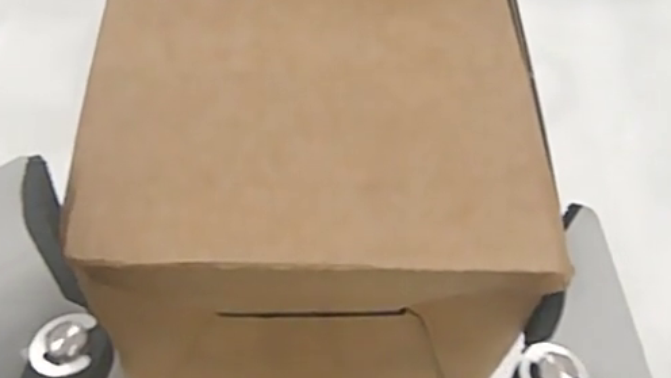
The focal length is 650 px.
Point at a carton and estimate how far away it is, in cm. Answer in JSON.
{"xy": [314, 132], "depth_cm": 10.7}
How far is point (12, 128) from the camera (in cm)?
20.1
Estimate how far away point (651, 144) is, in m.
0.232
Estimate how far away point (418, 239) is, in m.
0.097
